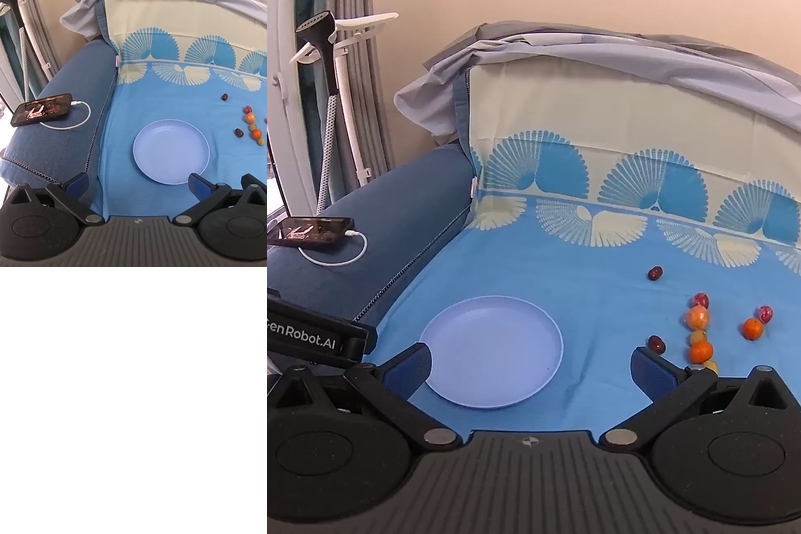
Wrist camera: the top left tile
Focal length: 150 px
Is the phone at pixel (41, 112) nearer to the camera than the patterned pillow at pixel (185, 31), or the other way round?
phone
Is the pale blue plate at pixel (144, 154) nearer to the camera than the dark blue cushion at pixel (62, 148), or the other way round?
dark blue cushion
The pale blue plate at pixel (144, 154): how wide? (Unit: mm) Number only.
199
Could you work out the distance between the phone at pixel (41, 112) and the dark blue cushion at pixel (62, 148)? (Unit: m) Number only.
0.100
